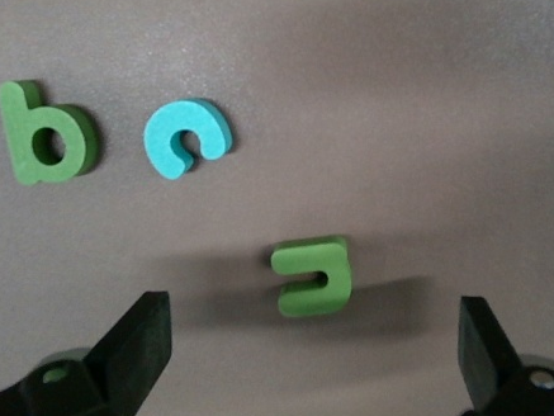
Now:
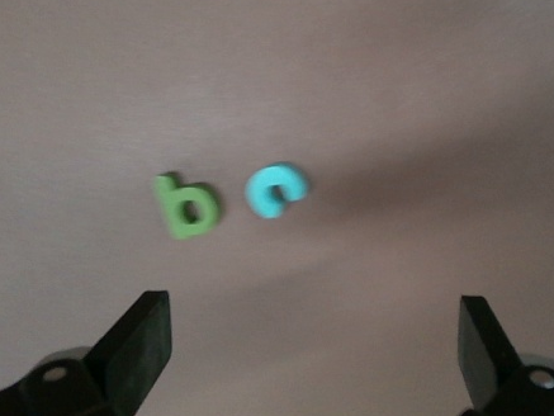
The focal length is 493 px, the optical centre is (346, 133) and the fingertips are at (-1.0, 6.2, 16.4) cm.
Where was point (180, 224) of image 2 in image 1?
[32, 161]
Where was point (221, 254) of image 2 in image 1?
[88, 217]
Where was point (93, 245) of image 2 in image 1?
out of view
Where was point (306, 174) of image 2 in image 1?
[232, 123]
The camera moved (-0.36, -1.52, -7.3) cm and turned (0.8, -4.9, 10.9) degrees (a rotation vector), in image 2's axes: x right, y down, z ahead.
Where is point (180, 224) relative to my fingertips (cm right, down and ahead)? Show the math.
Same point in image 1: (32, 161)
Lens distortion: small
Without the rotation = (32, 161) rotated by (-0.8, 4.9, -10.9) degrees = (99, 219)
Shift in x = 99 - 180 = -81 px
Pixels from centre = 99 - 346 = -247 px
Depth = (focal length * move right - pixels from centre * move ahead) / shift = (493 * (-0.36) - (-247) * (-7.3)) / (-81) = (-177.48 - 1803.1) / (-81) = -1980.58 / (-81) = 24.5 cm
Right of the camera = (x - centre x) * depth / focal length = (180 - 346) * 24.5 / 493 = -8.2 cm
Down from the camera = (y - centre y) * depth / focal length = (224 - 133) * 24.5 / 493 = 4.5 cm
Offset = (right, down, depth) - fingertips = (-8.2, 4.5, 24.5) - (-1.0, 6.2, 16.4) = (-7.2, -1.7, 8.1) cm
Between the fingers? no
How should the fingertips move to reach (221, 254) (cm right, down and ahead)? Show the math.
Same point in image 1: (88, 217)
Lens distortion: small
Without the rotation = (88, 217) rotated by (-0.8, 4.9, -10.9) degrees = (159, 262)
Shift in x = 159 - 221 = -62 px
Pixels from centre = 159 - 346 = -187 px
Depth = (focal length * move right - pixels from centre * move ahead) / shift = (493 * (-0.36) - (-187) * (-7.3)) / (-62) = (-177.48 - 1365.1) / (-62) = -1542.58 / (-62) = 24.9 cm
Right of the camera = (x - centre x) * depth / focal length = (221 - 346) * 24.9 / 493 = -6.3 cm
Down from the camera = (y - centre y) * depth / focal length = (254 - 133) * 24.9 / 493 = 6.1 cm
Offset = (right, down, depth) - fingertips = (-6.3, 6.1, 24.9) - (-1.0, 6.2, 16.4) = (-5.3, -0.1, 8.5) cm
Between the fingers? no
